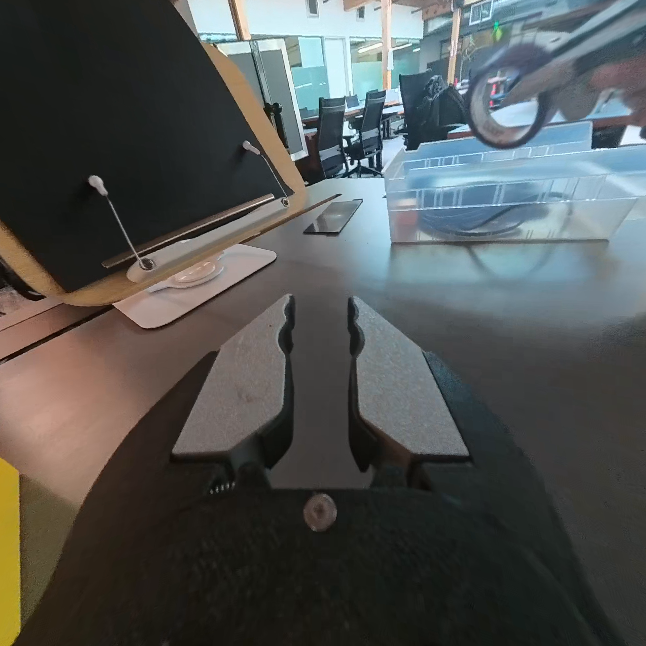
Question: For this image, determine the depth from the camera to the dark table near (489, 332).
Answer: approximately 0.245 meters

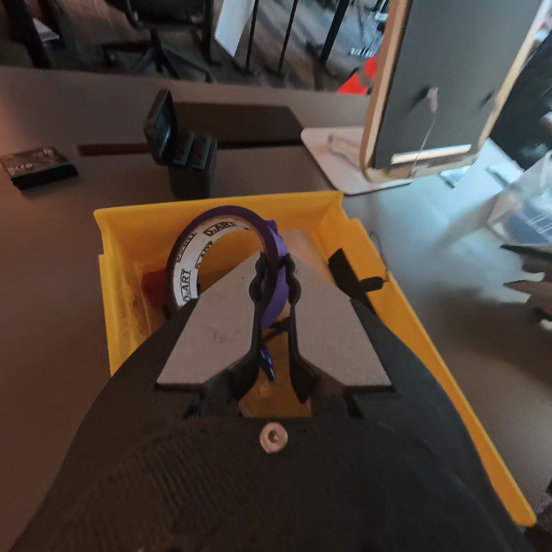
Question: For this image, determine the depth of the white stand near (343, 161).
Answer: approximately 0.444 meters

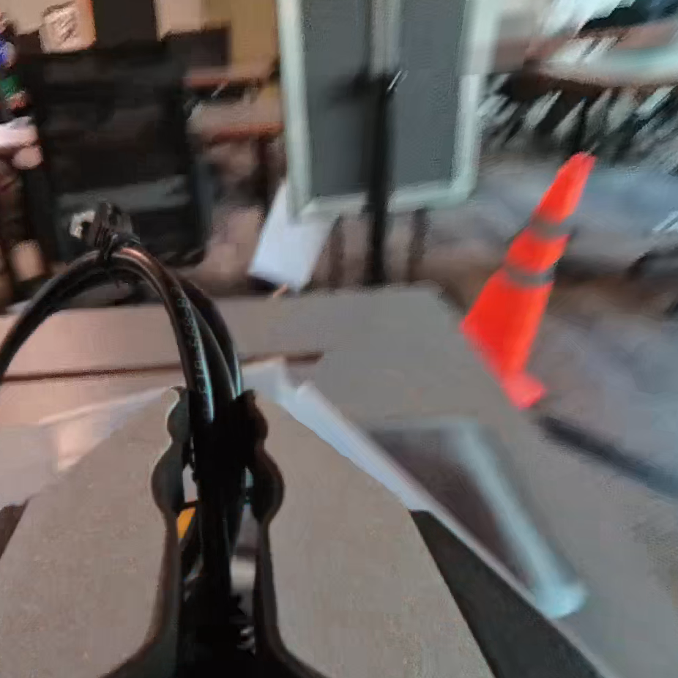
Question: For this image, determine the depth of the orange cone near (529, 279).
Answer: approximately 1.657 meters

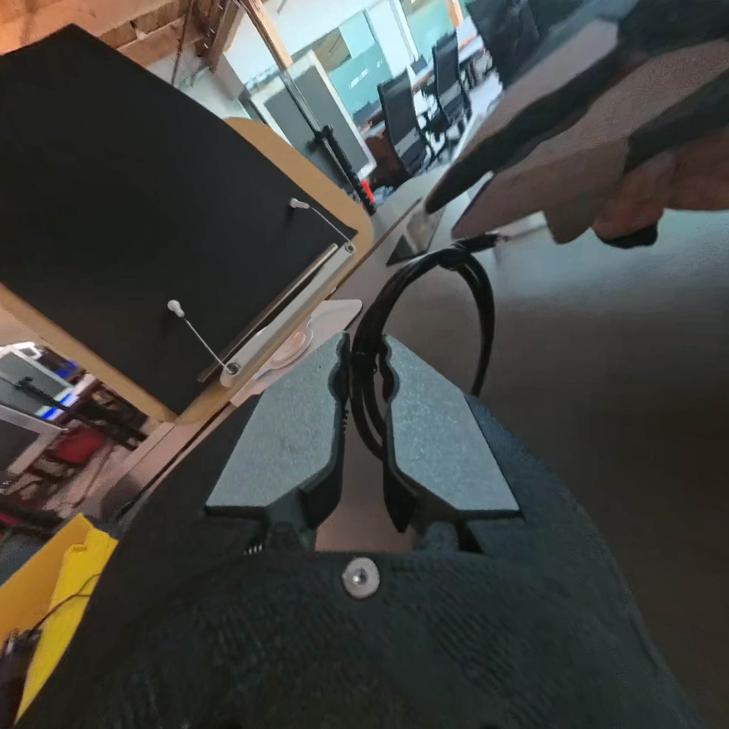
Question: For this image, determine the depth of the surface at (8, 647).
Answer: approximately 0.148 meters

